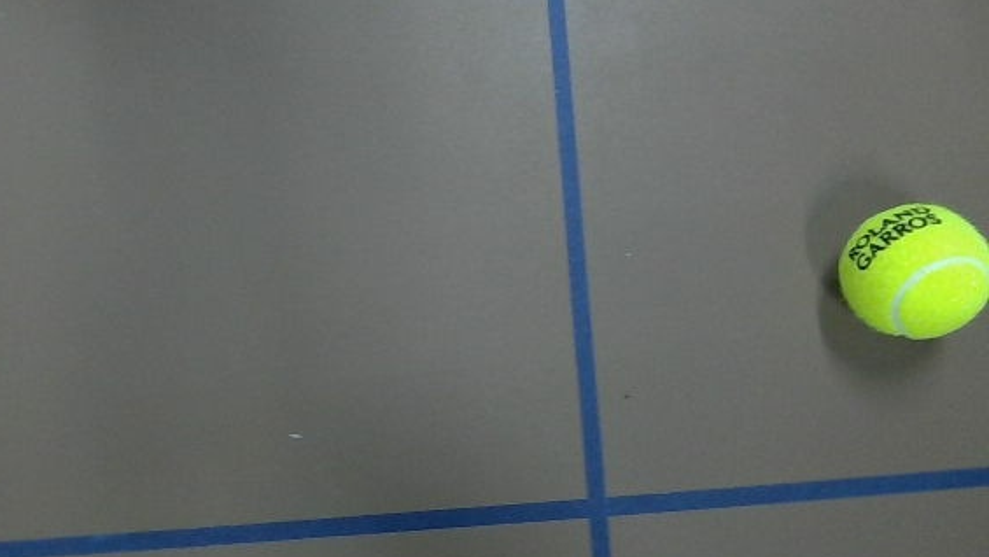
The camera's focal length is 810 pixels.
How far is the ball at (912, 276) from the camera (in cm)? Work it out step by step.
Physical span: about 6.8 cm
Endpoints: (912, 204), (912, 338)
Span in the image = 338 - 204 = 134 px
Distance from the camera = focal length * physical span / span in the image = 810 * 6.8 / 134 = 41.1 cm
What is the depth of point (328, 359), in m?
0.451
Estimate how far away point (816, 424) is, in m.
0.437
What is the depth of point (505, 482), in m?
0.437
